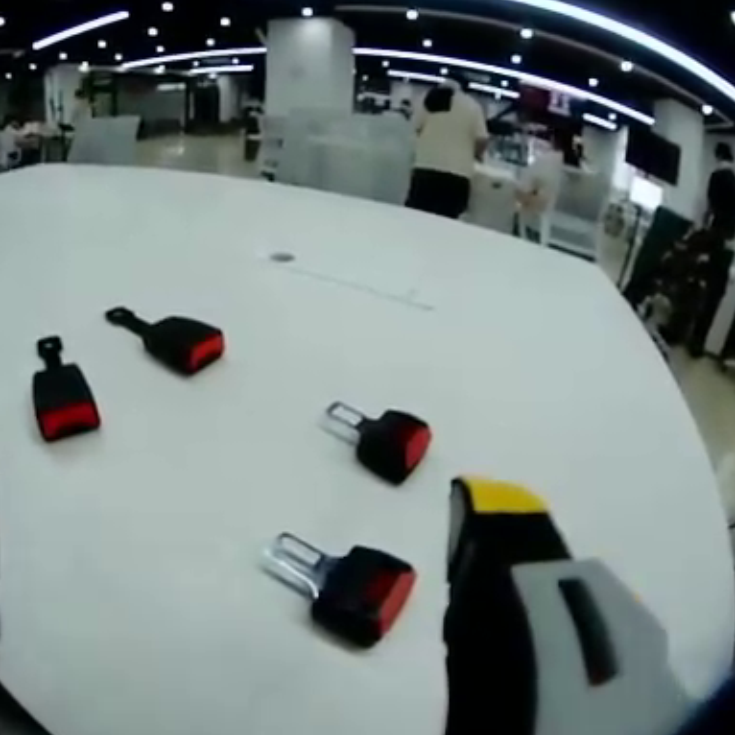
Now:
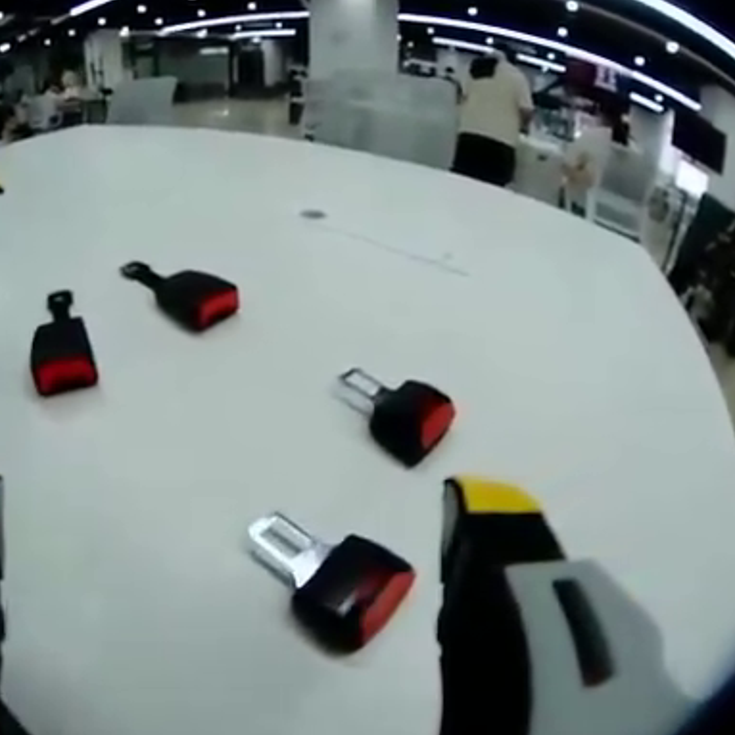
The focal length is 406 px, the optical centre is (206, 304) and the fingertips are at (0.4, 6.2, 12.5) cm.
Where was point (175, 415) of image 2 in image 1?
[177, 454]
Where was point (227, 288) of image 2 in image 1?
[213, 333]
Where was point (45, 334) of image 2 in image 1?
[43, 381]
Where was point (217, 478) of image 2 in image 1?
[224, 508]
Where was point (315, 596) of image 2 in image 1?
[332, 601]
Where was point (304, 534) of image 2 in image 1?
[313, 550]
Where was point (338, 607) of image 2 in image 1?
[354, 609]
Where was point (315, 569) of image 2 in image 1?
[326, 579]
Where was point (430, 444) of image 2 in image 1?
[412, 464]
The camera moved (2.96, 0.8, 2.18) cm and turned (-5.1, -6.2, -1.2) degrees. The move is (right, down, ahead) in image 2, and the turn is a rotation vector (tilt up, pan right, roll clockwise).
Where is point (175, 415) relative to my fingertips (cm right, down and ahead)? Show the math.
Match in image 1: (177, 454)
Lens distortion: small
Without the rotation = (177, 454) rotated by (5.1, 6.2, 1.2) degrees = (219, 414)
Shift in x = 219 - 175 = 44 px
Pixels from centre = 219 - 206 = 13 px
Depth = (focal length * move right - pixels from centre * move ahead) / shift = (406 * 2.96 - 13 * 2.18) / 44 = (1201.76 - 28.34) / 44 = 1173.42 / 44 = 26.7 cm
Right of the camera ≈ -2.1 cm
Down from the camera ≈ 7.5 cm
Offset = (right, down, depth) - fingertips = (-2.1, 7.5, 26.7) - (0.4, 6.2, 12.5) = (-2.5, 1.3, 14.2) cm
Between the fingers? no
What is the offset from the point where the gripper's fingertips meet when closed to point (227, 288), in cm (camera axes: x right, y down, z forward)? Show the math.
Match in image 1: (213, 333)
Lens distortion: small
Without the rotation = (213, 333) rotated by (5.1, 6.2, 1.2) degrees = (257, 297)
Shift in x = 257 - 227 = 30 px
Pixels from centre = 257 - 206 = 51 px
Depth = (focal length * move right - pixels from centre * move ahead) / shift = (406 * 2.96 - 51 * 2.18) / 30 = (1201.76 - 111.18) / 30 = 1090.58 / 30 = 36.4 cm
Right of the camera = (x - centre x) * depth / focal length = (227 - 206) * 36.4 / 406 = 1.9 cm
Down from the camera = (y - centre y) * depth / focal length = (288 - 304) * 36.4 / 406 = -1.4 cm
Offset = (right, down, depth) - fingertips = (1.9, -1.4, 36.4) - (0.4, 6.2, 12.5) = (1.5, -7.6, 23.9) cm
Between the fingers? no
